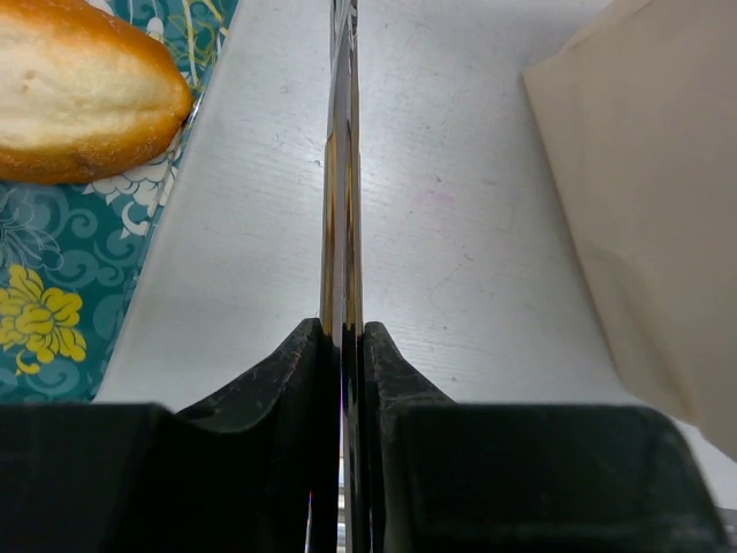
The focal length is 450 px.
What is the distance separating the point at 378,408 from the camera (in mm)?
77

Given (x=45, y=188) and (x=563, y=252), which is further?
(x=563, y=252)

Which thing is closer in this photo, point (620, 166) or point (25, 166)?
point (25, 166)

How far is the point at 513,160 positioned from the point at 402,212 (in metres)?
0.09

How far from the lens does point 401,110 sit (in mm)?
293

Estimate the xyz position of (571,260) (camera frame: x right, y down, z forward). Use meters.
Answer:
(0.156, -0.015, 0.331)

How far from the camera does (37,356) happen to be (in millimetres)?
263

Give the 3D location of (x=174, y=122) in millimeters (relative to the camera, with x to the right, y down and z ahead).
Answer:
(-101, -86, 244)

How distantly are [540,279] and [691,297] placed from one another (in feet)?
0.34

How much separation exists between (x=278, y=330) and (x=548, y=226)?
0.669ft

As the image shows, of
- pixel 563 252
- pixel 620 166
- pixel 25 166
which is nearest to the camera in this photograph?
pixel 25 166

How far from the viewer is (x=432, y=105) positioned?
29.6 centimetres

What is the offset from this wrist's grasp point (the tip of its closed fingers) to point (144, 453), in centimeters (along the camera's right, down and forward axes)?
(-1.1, -0.4, -11.6)

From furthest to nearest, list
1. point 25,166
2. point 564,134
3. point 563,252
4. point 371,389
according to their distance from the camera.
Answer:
point 563,252
point 564,134
point 25,166
point 371,389

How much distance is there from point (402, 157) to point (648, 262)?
15.8 cm

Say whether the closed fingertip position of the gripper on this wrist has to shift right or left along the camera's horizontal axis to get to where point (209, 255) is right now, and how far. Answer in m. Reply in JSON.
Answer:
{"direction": "left", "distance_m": 0.088}

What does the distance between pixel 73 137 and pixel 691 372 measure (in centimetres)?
35.5

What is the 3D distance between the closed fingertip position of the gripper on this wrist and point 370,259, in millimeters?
155

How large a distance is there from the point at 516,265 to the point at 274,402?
0.904 feet

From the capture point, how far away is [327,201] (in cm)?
29.2

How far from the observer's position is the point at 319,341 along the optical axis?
12.5cm

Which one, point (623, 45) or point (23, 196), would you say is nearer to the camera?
point (623, 45)

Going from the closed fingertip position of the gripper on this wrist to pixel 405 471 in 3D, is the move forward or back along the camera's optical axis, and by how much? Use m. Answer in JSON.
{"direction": "back", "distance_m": 0.117}

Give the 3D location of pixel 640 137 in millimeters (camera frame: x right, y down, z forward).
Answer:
(141, -72, 224)

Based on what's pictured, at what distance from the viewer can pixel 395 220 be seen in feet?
0.99

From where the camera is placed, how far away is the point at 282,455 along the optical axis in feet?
0.23

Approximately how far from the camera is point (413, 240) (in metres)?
0.30
